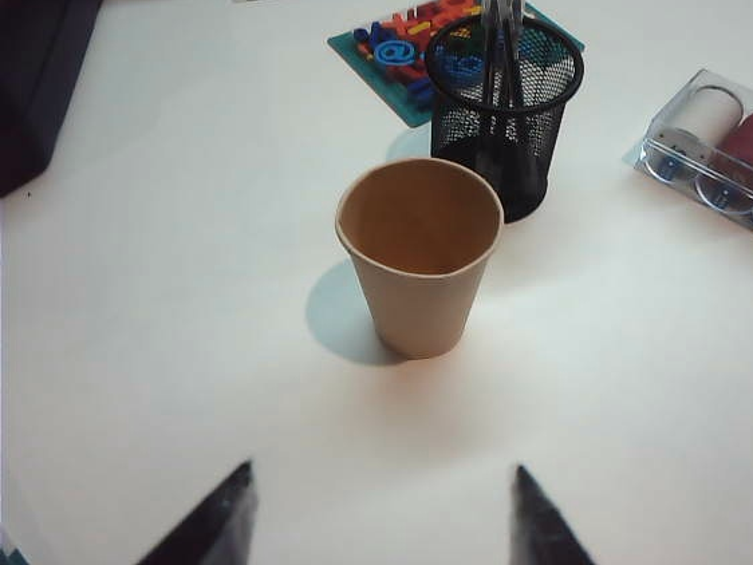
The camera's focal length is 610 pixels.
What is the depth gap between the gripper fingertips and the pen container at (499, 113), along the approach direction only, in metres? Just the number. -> 0.250
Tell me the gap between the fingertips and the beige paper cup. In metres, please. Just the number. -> 0.236
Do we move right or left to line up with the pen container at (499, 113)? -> right
